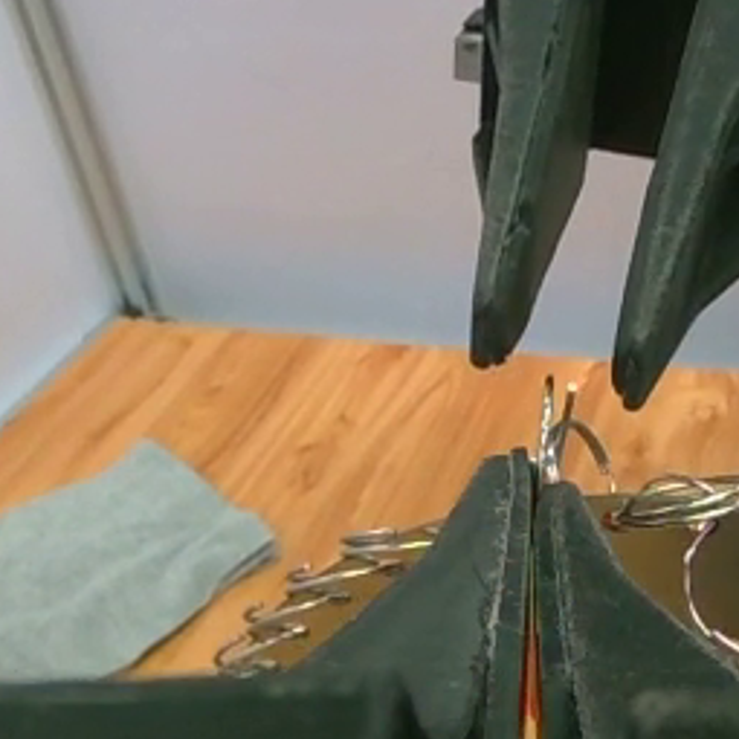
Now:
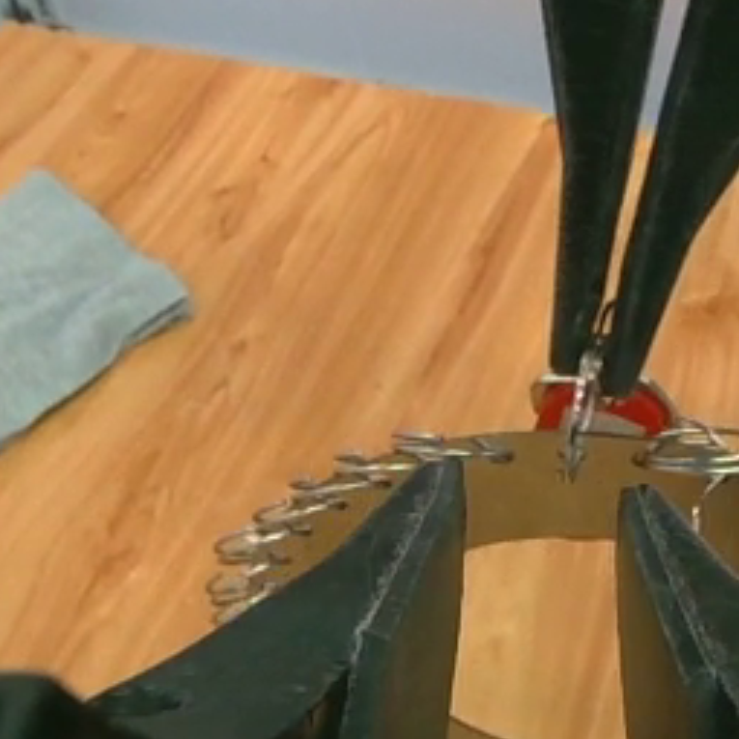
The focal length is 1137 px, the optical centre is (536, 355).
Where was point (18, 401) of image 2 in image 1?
[124, 640]
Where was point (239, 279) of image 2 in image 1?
[320, 523]
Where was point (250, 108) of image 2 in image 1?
[330, 375]
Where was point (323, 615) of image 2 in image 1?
on the gripper
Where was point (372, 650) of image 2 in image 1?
on the gripper
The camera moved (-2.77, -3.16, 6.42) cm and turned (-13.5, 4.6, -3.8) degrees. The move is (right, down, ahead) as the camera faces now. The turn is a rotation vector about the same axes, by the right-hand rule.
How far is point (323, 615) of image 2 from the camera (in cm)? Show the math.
Same point in image 1: it moves with the camera, so can't triangulate
Depth by eye ≈ 9.3 cm
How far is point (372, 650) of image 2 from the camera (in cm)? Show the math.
Same point in image 1: it moves with the camera, so can't triangulate
Depth by eye ≈ 8.6 cm
